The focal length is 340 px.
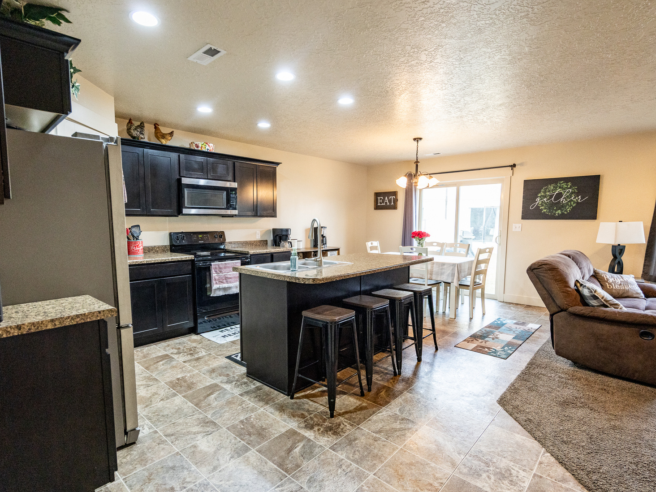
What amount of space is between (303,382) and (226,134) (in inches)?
139

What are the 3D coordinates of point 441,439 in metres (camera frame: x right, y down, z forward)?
(0.68, 1.18, 2.05)

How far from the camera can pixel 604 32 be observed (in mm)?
2224

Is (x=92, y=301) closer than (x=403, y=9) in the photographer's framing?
Yes

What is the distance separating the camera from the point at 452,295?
4.71 m

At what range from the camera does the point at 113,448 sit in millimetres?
1439

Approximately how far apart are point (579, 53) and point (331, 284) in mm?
2413

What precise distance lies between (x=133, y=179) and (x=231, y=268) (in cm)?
149

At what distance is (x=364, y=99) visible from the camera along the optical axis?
3.38 metres

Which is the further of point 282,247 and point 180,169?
point 282,247

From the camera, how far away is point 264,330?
2647 millimetres

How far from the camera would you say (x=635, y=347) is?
289 centimetres

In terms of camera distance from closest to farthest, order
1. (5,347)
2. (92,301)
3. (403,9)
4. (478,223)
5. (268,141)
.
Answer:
(5,347)
(92,301)
(403,9)
(268,141)
(478,223)

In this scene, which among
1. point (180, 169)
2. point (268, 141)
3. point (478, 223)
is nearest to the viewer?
point (180, 169)

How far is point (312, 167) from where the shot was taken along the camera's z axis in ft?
20.8

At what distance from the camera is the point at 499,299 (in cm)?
589

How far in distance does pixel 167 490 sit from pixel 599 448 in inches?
95.4

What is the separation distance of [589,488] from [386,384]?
4.41 ft

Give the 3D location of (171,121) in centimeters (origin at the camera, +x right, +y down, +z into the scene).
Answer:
(-189, -149, 405)

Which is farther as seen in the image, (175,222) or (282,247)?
(282,247)

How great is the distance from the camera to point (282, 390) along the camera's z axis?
2.56m

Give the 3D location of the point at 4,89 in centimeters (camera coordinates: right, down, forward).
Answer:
(-145, -69, 148)

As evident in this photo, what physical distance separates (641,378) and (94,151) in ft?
14.0
